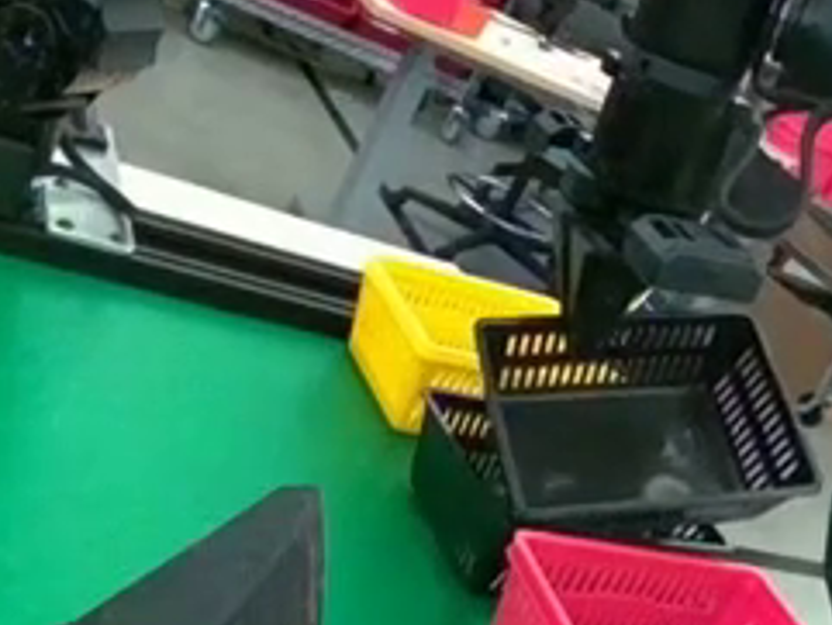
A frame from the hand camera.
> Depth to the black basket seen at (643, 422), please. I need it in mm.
577 mm
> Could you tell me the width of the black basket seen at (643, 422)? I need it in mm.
106 mm
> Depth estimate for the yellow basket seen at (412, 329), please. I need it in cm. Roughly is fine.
61 cm
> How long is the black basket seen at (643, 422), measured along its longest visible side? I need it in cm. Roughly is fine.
15 cm
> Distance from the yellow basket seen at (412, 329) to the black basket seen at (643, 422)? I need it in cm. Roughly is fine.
13 cm
